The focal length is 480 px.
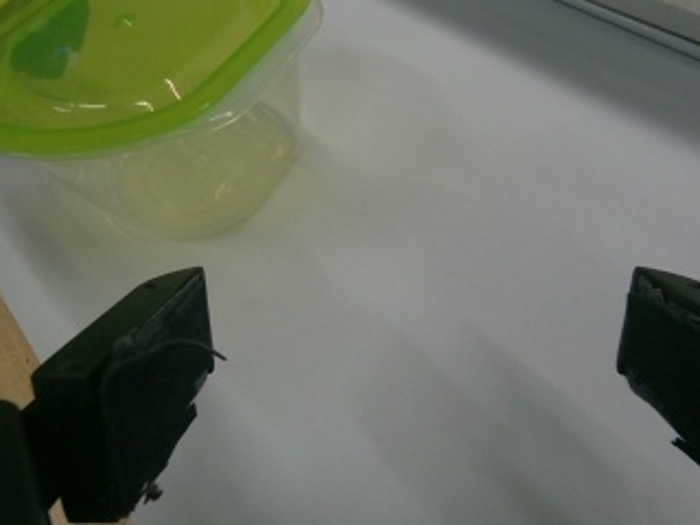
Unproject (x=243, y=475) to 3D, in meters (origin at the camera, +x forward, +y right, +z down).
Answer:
(0.130, -0.029, 0.058)

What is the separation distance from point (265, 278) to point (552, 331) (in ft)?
0.300

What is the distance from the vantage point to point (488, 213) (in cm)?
15.9

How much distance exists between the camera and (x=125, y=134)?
0.116 meters

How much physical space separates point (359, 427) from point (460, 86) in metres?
0.138

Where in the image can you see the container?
(117, 75)

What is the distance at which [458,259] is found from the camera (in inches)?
6.00

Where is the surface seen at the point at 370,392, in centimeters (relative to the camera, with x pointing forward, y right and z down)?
(13.6, 0.6, 3.7)

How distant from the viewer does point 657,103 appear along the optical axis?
17.2 centimetres

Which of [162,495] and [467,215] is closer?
[162,495]

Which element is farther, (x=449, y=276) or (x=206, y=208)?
(x=206, y=208)

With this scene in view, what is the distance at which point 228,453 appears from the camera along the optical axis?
134 mm

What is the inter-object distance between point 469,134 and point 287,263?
3.29 inches

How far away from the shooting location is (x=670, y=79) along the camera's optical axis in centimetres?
17.6

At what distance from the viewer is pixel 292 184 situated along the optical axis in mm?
179

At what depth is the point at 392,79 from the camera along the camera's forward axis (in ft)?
0.652

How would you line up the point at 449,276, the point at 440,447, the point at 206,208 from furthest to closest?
1. the point at 206,208
2. the point at 449,276
3. the point at 440,447

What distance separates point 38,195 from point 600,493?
0.220 meters
